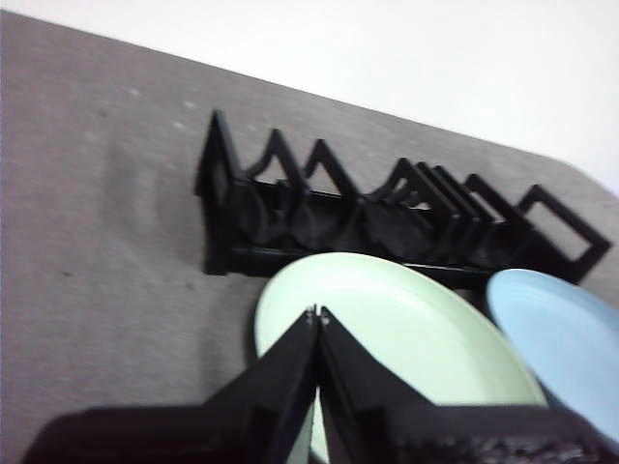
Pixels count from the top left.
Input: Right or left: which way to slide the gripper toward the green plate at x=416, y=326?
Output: right
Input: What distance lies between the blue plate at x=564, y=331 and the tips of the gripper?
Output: around 39.5 centimetres
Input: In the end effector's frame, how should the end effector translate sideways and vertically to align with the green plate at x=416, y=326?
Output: right by 7.7 centimetres; down by 12.0 centimetres
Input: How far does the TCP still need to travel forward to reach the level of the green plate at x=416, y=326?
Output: around 19.4 centimetres
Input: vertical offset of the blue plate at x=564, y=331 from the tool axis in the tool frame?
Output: down by 16.9 centimetres
